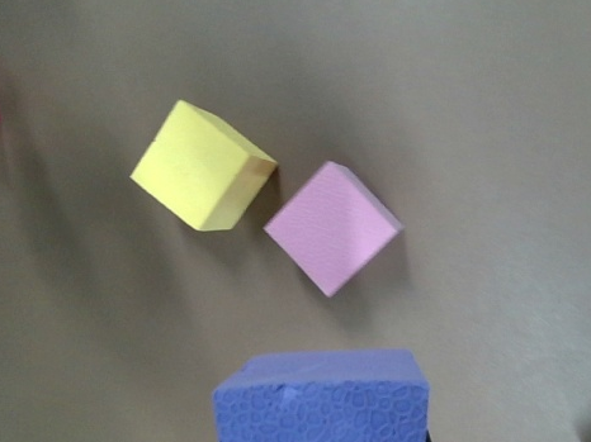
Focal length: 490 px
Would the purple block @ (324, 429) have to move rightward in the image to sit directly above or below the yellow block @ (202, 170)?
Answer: No.
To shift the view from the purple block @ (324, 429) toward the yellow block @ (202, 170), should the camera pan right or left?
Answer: Left.
